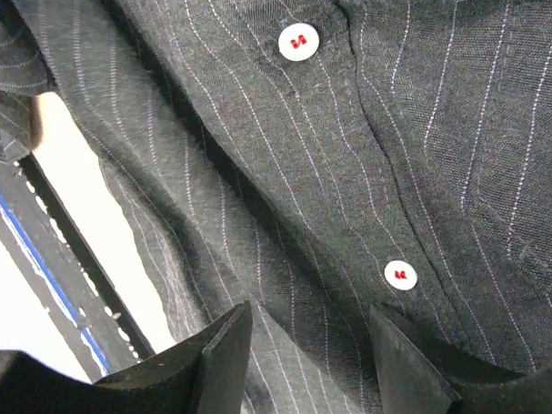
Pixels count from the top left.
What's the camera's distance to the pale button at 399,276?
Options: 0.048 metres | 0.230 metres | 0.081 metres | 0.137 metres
0.137 metres
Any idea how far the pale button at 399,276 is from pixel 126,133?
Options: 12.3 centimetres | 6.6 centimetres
12.3 centimetres
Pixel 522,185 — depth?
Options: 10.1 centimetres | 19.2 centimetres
10.1 centimetres
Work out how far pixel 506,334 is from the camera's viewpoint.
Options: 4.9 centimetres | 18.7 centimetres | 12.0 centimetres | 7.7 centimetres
12.0 centimetres
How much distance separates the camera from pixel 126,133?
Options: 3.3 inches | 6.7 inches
6.7 inches
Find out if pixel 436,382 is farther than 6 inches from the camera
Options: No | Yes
No
